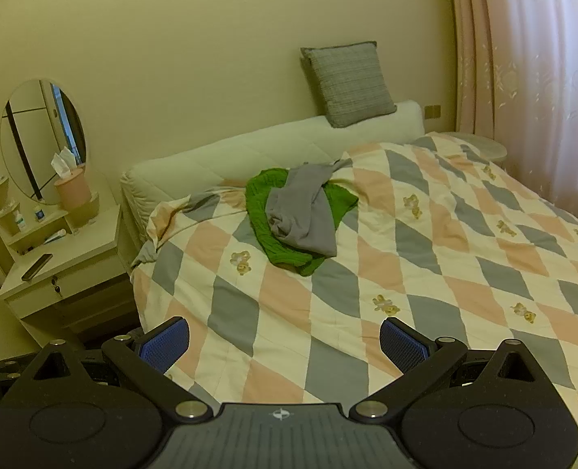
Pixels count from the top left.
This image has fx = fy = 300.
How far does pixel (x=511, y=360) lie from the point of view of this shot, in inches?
2.7
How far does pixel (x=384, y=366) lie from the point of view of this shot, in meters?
0.541
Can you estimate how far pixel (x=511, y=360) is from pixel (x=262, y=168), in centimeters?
115.9
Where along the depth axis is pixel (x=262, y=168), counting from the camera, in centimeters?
117.5
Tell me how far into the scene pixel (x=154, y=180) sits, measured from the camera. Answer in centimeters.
105.2
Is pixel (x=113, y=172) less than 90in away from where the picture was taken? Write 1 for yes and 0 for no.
1
